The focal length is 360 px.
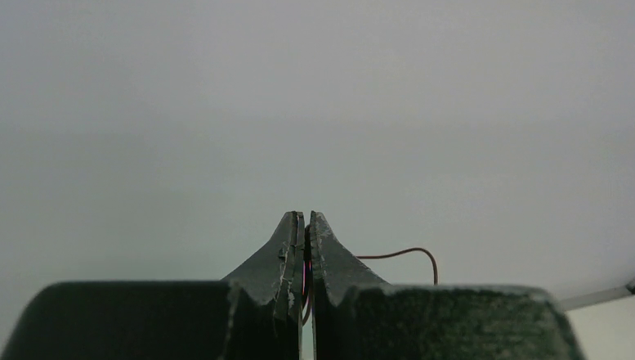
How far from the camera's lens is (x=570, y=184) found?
1.545 feet

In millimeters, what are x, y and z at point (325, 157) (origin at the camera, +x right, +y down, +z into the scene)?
(7, -20, 317)

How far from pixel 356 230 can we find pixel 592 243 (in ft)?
1.579

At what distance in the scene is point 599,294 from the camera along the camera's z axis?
772 millimetres

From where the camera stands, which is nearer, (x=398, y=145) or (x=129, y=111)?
(x=129, y=111)

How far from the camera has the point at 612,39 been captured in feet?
1.080

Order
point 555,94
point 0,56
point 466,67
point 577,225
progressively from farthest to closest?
point 577,225
point 555,94
point 466,67
point 0,56

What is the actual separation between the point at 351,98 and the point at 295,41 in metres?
0.068

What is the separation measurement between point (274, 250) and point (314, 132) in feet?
0.677

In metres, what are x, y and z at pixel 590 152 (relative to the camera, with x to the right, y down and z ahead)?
(0.336, -0.034, 0.436)

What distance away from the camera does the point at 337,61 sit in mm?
263

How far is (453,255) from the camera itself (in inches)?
19.58

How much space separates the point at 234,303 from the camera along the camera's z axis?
0.109 ft

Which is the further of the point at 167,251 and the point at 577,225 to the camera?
the point at 577,225

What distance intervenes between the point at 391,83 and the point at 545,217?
0.366 metres

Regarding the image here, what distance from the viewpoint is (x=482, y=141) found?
0.365 metres

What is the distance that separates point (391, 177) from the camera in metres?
0.359

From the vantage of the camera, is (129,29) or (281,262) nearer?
(281,262)

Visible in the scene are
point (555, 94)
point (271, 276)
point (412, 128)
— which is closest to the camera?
point (271, 276)

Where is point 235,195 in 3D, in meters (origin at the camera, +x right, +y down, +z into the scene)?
(-0.073, 0.014, 0.314)

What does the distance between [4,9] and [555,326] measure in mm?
266

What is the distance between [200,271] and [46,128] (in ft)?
0.639

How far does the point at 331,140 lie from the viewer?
30.8 centimetres
